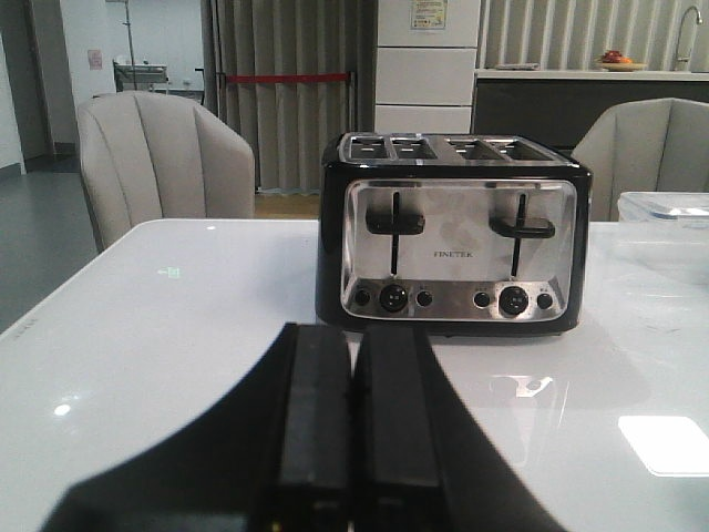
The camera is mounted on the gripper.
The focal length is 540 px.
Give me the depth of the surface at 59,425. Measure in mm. 412 mm
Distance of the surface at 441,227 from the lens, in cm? 50.5 cm
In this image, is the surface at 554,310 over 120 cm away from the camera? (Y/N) N
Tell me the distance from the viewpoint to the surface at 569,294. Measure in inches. 20.5 in
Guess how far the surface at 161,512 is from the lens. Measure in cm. 5.9 cm
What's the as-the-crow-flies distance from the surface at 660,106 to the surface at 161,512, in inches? 74.3 in
